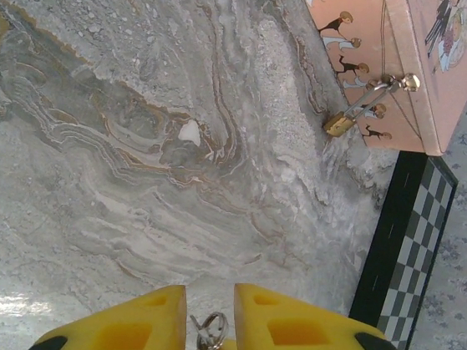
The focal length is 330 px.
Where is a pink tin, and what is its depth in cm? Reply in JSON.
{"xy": [368, 52], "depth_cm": 31.3}
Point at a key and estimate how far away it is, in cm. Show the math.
Position in the image: (209, 333)
Endpoints: (197, 335), (228, 328)
Size in the image = sqrt((228 - 197)^2 + (335 - 328)^2) = 32 px
Physical size ≈ 1.2 cm
Depth = focal length * physical size / size in the image = 330 * 1.2 / 32 = 12.4 cm
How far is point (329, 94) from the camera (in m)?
0.361
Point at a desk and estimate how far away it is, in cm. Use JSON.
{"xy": [100, 185], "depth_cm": 21.3}
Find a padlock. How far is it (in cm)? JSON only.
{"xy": [339, 125], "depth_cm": 35.1}
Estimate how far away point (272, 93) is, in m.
0.302
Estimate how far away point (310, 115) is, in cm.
34.5
